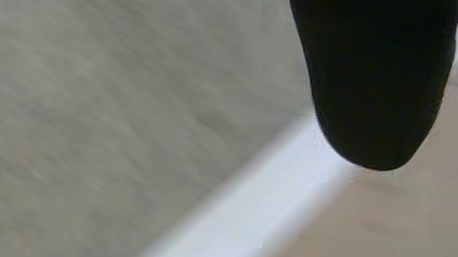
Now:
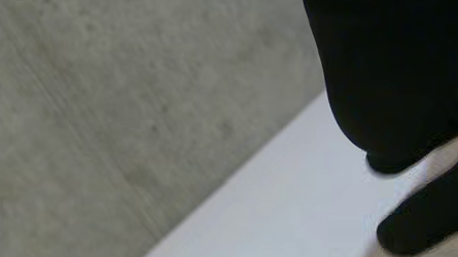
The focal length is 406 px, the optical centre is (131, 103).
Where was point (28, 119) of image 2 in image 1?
[99, 63]
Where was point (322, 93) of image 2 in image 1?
hidden
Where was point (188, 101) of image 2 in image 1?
[262, 41]
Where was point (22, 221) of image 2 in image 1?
[97, 163]
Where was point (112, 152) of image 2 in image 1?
[184, 95]
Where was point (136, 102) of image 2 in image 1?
[207, 43]
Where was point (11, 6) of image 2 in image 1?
out of view
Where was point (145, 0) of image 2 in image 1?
out of view
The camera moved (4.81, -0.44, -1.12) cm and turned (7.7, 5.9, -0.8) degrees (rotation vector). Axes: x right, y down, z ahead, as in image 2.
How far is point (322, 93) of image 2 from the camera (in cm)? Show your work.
In image 1: hidden, so can't triangulate
Depth ~ 79.7 cm
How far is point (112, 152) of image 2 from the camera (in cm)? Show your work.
In image 1: (184, 95)
Lens distortion: small
Corrected for the turn = (184, 95) rotated by (-7.7, -5.9, 0.8) degrees = (142, 150)
Disparity in x = 142 - 112 = 30 px
Pixels from centre = 142 - 131 = 11 px
Depth = (focal length * move right - pixels from centre * move ahead) / disparity = (406 * 4.81 - 11 * (-1.12)) / 30 = (1952.86 - (-12.32)) / 30 = 1965.18 / 30 = 65.5 cm
